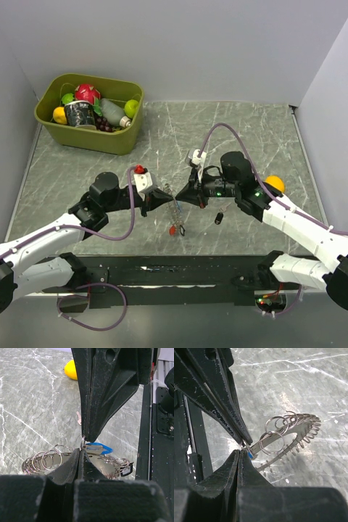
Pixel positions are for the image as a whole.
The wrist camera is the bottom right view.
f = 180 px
### Find the distance between the surface at column 265, row 374 and the camera. In m, please. A rough figure will do. Just the number.
0.41

### From where this photo was taken, how far away is the surface at column 291, row 356 in m? A rough figure will do. Just the number.
0.41

### Using depth, how far is the surface at column 256, row 474 from the surface at column 208, row 420 in m? A rough figure will do. Just the number.
0.33

### whats closer to the camera the surface at column 337, row 380 or the surface at column 256, row 474
surface at column 256, row 474

